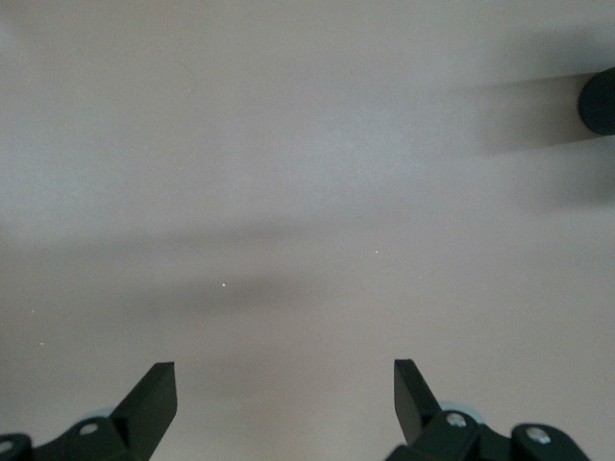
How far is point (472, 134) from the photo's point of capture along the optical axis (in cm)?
54.8

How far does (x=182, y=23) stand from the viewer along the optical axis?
531mm

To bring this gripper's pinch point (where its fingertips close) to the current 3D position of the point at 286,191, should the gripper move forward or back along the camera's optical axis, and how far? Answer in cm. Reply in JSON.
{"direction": "forward", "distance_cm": 39.5}

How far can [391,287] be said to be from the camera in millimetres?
577

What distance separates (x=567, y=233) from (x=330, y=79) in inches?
16.92

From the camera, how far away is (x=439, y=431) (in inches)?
3.99

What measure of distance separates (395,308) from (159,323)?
372 millimetres

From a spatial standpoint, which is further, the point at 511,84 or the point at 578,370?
the point at 578,370

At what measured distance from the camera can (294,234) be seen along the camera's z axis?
567 millimetres

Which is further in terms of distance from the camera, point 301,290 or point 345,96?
point 301,290

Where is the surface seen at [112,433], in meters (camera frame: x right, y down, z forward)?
(-0.055, 0.056, 0.103)

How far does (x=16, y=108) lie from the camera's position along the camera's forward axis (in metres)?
0.547

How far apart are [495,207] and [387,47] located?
28.6cm

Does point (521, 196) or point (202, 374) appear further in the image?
point (202, 374)

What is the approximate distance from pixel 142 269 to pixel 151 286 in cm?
3.0

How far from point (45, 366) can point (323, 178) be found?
0.539 metres

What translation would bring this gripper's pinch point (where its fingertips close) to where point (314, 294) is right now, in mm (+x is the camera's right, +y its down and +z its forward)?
(18, 37, 415)

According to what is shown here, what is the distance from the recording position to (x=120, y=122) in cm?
54.8

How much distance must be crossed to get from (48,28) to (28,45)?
3.9 cm

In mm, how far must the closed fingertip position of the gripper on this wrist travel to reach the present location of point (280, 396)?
484

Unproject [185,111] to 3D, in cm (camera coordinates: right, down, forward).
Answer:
(-18.3, -17.7, 54.6)

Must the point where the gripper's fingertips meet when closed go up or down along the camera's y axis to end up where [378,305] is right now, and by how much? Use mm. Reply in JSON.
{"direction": "down", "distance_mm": 56}

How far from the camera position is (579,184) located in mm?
555

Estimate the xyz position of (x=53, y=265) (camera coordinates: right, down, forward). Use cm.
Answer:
(-40.1, 5.2, 57.5)

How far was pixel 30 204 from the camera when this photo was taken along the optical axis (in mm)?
563
